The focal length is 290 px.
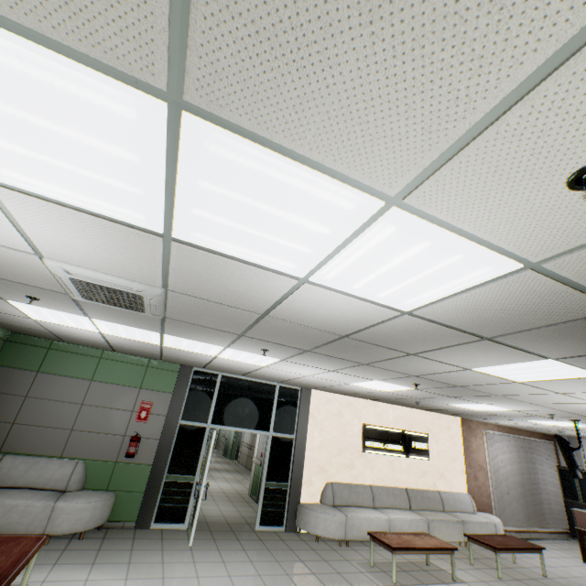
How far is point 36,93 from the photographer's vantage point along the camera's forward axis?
1.12m

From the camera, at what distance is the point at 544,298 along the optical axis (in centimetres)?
203

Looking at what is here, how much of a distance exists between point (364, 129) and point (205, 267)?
1.57 metres

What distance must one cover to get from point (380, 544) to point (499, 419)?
19.8 ft

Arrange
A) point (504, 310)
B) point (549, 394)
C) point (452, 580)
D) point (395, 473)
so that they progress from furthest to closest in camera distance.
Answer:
point (395, 473) → point (452, 580) → point (549, 394) → point (504, 310)

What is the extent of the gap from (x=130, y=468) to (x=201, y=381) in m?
2.21

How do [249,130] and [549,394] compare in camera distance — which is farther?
[549,394]

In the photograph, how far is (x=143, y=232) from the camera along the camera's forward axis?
1.92 metres

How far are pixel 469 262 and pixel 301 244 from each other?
101cm

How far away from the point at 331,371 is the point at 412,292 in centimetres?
362

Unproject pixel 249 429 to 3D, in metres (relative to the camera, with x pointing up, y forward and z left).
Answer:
(-3.45, 7.39, 1.10)

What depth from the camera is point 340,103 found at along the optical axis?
101 cm

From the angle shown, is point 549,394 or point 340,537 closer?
point 549,394

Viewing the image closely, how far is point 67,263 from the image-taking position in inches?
100

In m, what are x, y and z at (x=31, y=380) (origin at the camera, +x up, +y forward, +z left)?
(-1.81, 6.05, 5.40)

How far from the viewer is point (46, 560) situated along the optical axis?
4332 millimetres

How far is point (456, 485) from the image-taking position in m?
9.18

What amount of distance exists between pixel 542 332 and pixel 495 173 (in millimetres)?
2120

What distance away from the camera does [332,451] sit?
7.99 m

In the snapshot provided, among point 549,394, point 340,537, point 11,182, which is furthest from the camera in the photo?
point 340,537

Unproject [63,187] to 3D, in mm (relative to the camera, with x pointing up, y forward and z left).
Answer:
(580, 1606, 1258)

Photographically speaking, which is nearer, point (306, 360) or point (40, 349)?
point (306, 360)

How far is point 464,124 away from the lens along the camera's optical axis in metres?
1.01
